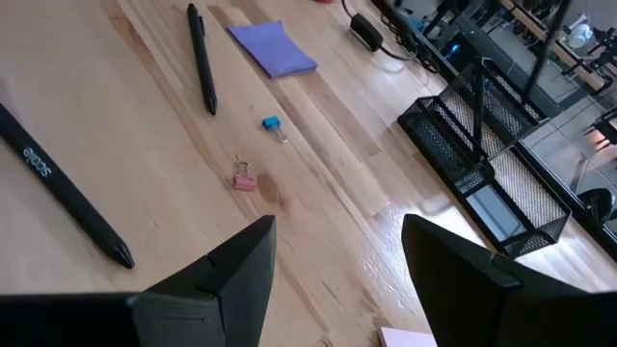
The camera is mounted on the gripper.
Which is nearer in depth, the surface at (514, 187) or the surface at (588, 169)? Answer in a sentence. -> The surface at (514, 187) is closest.
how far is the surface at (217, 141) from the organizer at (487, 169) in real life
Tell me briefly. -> Roughly 32.6 cm in a straight line.
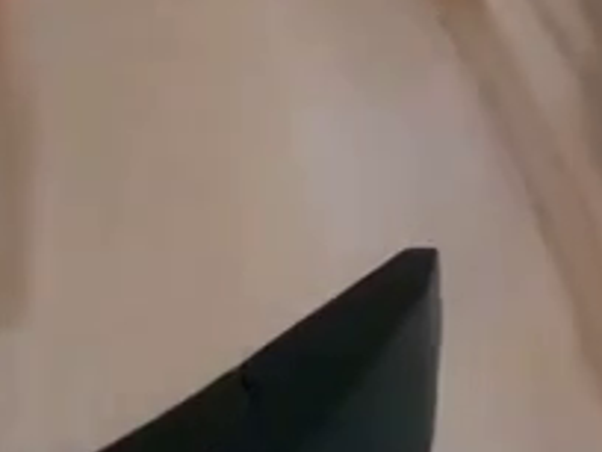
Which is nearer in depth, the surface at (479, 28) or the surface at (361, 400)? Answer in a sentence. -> The surface at (361, 400) is closest.
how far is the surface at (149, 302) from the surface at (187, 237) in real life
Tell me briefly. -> Roughly 1.4 cm in a straight line.
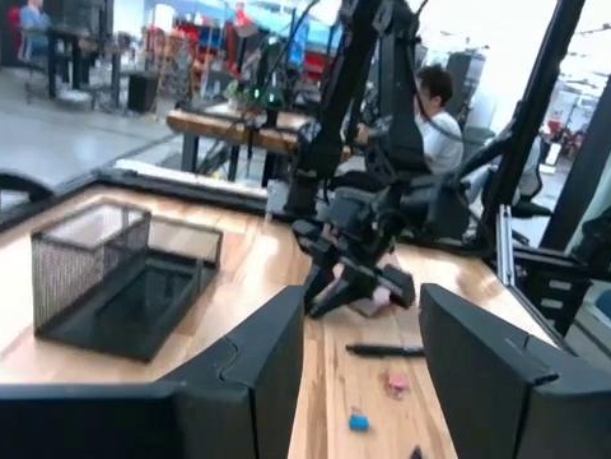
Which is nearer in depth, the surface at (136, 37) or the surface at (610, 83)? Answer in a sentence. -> The surface at (610, 83) is closest.
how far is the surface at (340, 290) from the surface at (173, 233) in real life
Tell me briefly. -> Roughly 23.4 cm in a straight line.
